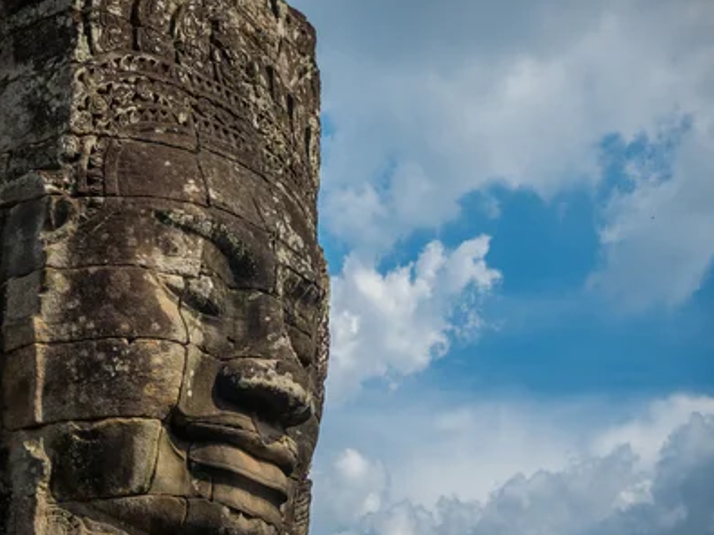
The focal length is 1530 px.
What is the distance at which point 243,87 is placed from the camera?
10.7 m

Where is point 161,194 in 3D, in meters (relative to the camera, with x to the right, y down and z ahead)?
(-1.23, -0.46, 9.62)

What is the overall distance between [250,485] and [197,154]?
2175 millimetres

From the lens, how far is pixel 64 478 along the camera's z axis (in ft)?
29.3

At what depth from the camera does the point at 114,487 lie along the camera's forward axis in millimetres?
8910

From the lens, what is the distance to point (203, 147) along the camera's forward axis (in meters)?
10.0

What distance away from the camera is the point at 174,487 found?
9.05 m

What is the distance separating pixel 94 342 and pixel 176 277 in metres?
0.68

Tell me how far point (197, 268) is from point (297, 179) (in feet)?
6.10

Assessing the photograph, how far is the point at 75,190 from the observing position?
954 cm

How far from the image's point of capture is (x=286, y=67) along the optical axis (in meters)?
11.8

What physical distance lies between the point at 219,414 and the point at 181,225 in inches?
47.8

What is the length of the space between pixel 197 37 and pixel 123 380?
2664mm

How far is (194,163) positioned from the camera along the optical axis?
988cm

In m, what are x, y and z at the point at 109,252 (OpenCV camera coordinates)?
(-1.52, -0.09, 9.37)

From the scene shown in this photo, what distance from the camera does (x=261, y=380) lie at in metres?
9.44

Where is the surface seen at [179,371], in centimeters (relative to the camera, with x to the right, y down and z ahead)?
(-107, 63, 921)

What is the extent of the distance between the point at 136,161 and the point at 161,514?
7.37 ft
